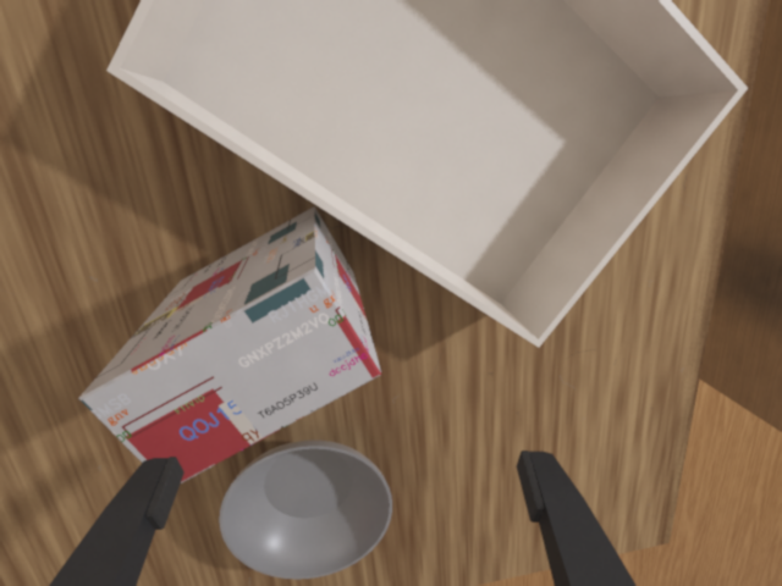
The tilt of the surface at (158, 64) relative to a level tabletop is 90°.
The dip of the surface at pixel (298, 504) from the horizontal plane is 0°.
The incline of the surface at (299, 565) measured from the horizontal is 67°.
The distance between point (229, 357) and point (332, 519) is 21cm.
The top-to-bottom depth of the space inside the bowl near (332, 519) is 3cm.
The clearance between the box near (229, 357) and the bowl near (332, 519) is 6cm.
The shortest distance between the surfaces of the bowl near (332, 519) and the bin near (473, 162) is 11cm.
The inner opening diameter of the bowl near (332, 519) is 10cm.
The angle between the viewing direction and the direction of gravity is 22°.
